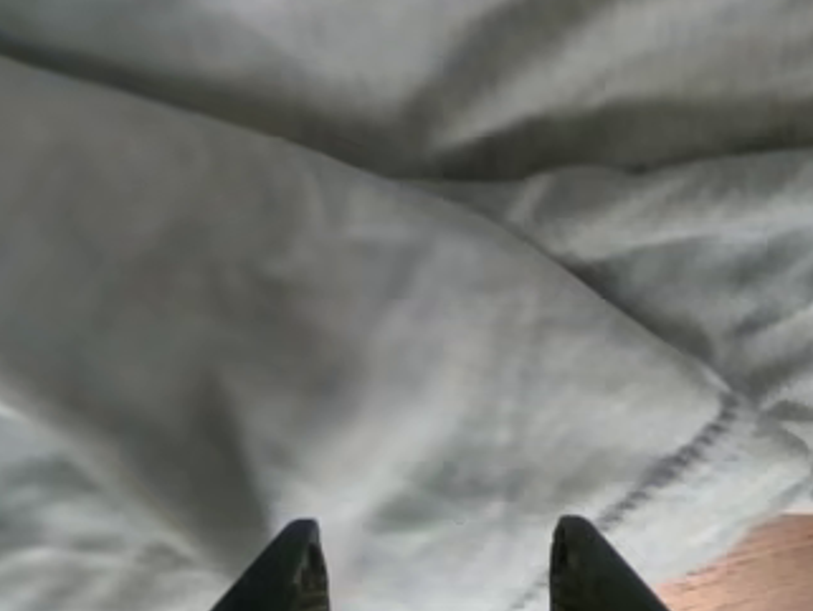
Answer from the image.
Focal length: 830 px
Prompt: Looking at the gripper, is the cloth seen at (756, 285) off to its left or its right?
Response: right

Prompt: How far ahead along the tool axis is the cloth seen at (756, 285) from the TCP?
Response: 2.9 inches

